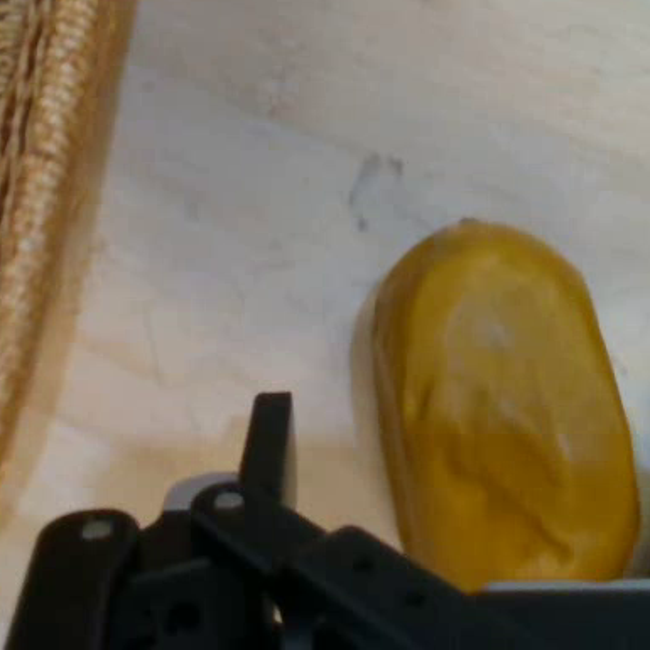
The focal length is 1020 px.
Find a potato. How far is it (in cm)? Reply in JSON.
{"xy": [503, 399], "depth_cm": 20.7}
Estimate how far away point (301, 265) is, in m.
0.272
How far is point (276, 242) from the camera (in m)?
0.274
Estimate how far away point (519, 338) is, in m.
0.210
